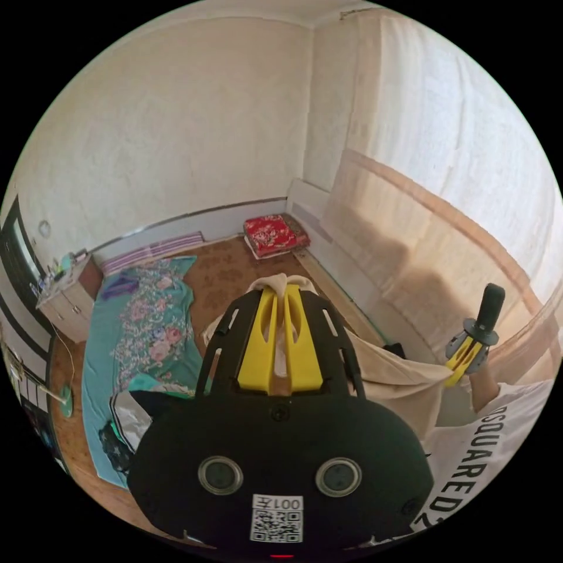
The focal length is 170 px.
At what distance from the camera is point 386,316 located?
1040 millimetres

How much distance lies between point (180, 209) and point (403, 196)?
77.09 inches

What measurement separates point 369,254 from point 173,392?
150.3 centimetres

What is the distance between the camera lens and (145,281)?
1311mm

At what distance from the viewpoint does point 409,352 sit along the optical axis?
2.890 ft

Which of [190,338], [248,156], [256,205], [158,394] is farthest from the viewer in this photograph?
[256,205]

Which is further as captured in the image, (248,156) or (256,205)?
(256,205)

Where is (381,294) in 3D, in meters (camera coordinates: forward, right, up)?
(1.039, 0.677, -0.057)

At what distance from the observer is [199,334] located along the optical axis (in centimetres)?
103.2

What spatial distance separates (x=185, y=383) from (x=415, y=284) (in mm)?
1499

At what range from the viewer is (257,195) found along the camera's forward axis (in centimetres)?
172.6

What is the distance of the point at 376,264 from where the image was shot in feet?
3.404

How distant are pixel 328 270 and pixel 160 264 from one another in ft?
5.827

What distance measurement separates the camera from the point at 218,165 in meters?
1.299

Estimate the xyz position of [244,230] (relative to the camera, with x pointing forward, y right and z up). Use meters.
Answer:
(1.758, -0.449, 0.631)

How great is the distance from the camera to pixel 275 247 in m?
1.570

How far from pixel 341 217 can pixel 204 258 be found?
54.86 inches

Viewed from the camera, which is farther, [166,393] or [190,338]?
[190,338]

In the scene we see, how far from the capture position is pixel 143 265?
1.463 meters

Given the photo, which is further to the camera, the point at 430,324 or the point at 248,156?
the point at 248,156

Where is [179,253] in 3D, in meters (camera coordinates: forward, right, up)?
(1.624, -1.196, 0.371)

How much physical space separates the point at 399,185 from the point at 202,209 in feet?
5.903

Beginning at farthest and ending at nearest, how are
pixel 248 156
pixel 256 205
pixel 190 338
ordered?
pixel 256 205 → pixel 248 156 → pixel 190 338
